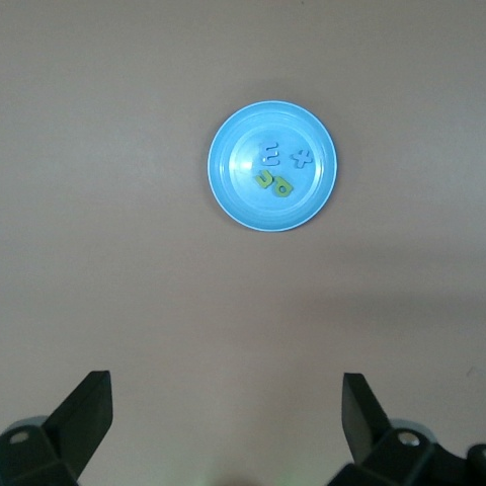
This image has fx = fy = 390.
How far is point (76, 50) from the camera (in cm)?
62.0
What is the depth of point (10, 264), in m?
0.673
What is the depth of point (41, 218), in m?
0.660
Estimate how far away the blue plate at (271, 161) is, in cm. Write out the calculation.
Real size: about 20.0 cm
Edge pixels: (243, 108), (301, 224)
Apparent size = sqrt((301 - 243)^2 + (224 - 108)^2) = 130 px
Depth = focal length * real size / apparent size = 390 * 20.0 / 130 = 60.0 cm
